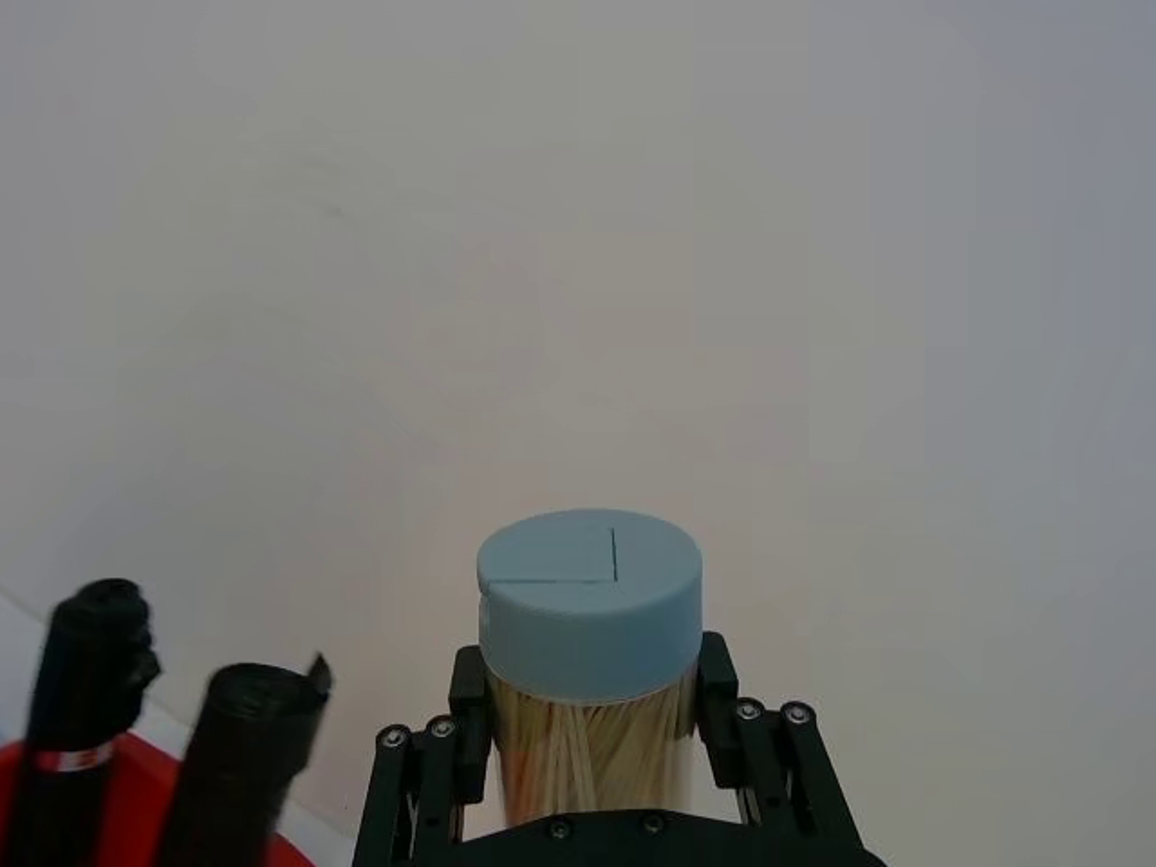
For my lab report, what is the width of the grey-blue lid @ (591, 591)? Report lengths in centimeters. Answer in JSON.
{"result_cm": 4.3}
